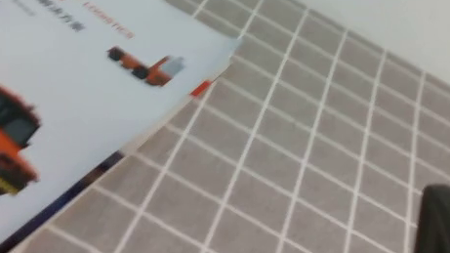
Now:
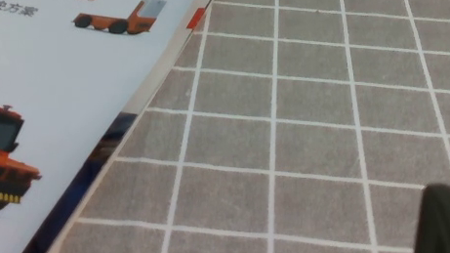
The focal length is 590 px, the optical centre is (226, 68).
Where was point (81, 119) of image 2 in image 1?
[83, 143]
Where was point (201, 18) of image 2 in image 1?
[204, 89]
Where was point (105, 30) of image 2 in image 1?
[130, 70]
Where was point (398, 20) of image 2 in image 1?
[351, 157]
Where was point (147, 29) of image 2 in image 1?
[162, 85]
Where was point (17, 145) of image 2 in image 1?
[28, 144]
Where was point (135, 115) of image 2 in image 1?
[123, 155]
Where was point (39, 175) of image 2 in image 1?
[37, 179]
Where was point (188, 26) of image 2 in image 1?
[192, 93]
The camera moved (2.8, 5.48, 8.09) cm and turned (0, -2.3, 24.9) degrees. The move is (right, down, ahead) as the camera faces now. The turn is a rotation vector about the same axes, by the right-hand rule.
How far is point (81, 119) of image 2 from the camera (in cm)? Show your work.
Match in image 1: (83, 143)
Lens distortion: small
Corrected for the turn = (83, 143) rotated by (0, 2.3, -24.9) degrees = (151, 190)
Shift in y = 190 - 119 = 71 px
Pixels from centre = 190 - 68 = 122 px
Depth = (focal length × move down - pixels from centre × move ahead) / shift = (590 × 5.48 - 122 × 8.09) / 71 = (3233.2 - 986.98) / 71 = 2246.22 / 71 = 31.6 cm
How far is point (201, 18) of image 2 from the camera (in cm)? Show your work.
Match in image 1: (204, 89)
Lens distortion: small
Corrected for the turn = (204, 89) rotated by (0, 2.3, -24.9) degrees = (238, 91)
Shift in y = 91 - 18 = 73 px
Pixels from centre = 91 - 68 = 23 px
Depth = (focal length × move down - pixels from centre × move ahead) / shift = (590 × 5.48 - 23 × 8.09) / 73 = (3233.2 - 186.07) / 73 = 3047.13 / 73 = 41.7 cm
